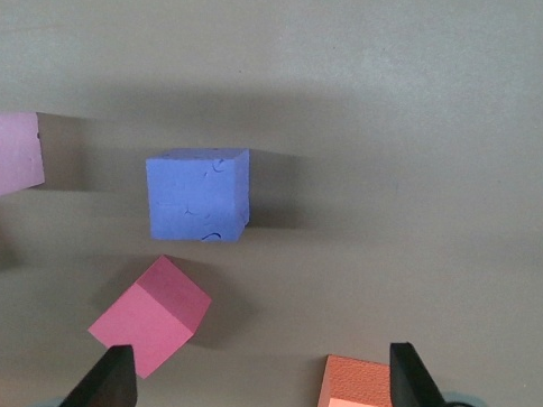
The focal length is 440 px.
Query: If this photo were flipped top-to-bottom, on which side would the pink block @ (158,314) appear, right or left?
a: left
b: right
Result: a
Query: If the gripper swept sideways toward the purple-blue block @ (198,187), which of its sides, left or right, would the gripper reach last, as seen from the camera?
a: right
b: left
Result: b
